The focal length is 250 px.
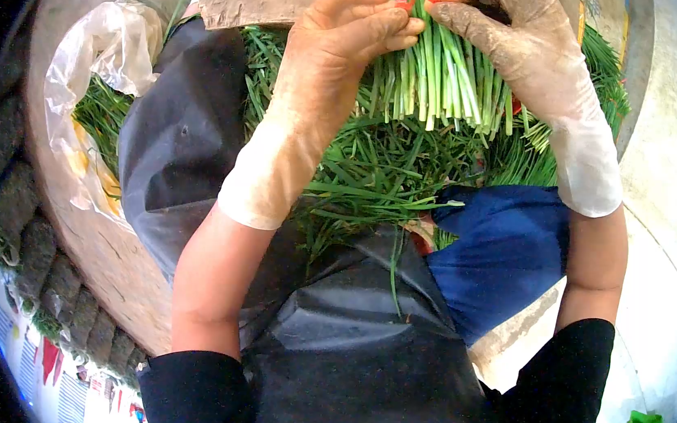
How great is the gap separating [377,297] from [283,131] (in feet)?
0.756

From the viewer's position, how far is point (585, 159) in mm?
92

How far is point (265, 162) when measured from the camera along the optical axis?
6.45 inches

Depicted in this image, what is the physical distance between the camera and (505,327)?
3.235 ft

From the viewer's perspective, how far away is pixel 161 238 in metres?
0.203

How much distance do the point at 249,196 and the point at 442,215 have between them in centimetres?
39.7

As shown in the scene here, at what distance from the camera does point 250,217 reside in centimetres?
18.4

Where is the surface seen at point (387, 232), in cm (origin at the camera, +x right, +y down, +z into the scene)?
(7.9, 3.3, 39.5)

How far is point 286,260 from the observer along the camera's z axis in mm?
341

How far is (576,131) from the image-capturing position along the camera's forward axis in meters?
0.086

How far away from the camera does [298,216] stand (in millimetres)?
336

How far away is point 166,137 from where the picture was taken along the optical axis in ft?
0.663

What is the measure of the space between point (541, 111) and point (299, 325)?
0.297m

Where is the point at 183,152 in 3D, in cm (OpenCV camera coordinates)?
(-15.6, -5.7, 21.1)

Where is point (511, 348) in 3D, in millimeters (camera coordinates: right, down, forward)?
(844, 698, 883)
